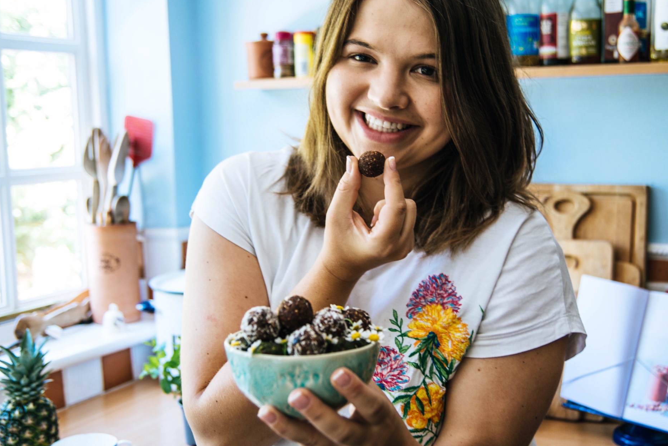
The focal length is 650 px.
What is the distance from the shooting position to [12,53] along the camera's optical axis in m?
1.86

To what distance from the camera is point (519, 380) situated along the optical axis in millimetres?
784

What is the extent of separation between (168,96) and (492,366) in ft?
4.88

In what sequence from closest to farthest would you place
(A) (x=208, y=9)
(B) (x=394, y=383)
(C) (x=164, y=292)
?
(B) (x=394, y=383) → (C) (x=164, y=292) → (A) (x=208, y=9)

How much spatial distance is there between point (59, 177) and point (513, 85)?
1538 mm

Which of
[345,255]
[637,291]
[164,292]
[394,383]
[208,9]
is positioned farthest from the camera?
[208,9]

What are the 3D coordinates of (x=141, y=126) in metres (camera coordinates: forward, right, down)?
(2.04, -0.59, -0.30)

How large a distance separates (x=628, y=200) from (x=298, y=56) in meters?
0.93

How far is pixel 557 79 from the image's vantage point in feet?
5.15

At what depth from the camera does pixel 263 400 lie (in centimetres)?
50

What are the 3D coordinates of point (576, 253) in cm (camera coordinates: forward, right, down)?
(151, 57, 7)

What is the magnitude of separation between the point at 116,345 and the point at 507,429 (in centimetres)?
131

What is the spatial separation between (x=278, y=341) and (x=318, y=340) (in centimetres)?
4

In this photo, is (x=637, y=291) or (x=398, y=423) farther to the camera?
(x=637, y=291)

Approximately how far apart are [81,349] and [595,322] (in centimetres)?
128

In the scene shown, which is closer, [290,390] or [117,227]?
[290,390]

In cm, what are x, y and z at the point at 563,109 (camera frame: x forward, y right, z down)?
(157, 56, -28)

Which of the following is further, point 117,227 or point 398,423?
point 117,227

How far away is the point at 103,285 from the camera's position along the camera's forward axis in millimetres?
1917

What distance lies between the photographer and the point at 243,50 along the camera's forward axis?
2021 millimetres

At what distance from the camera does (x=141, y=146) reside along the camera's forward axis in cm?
205

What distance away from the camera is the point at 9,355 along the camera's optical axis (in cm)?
134

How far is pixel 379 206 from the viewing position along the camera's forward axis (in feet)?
2.34
